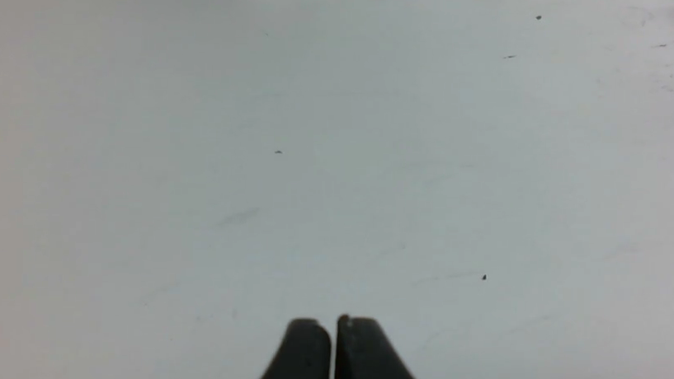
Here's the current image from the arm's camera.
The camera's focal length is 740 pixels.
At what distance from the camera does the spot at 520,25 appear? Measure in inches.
Approximately 17.4in.
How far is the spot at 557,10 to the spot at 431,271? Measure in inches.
They're about 8.9in apart.
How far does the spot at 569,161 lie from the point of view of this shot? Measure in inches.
Roughly 13.5in.
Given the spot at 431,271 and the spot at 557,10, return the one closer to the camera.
The spot at 431,271 is the nearer one.
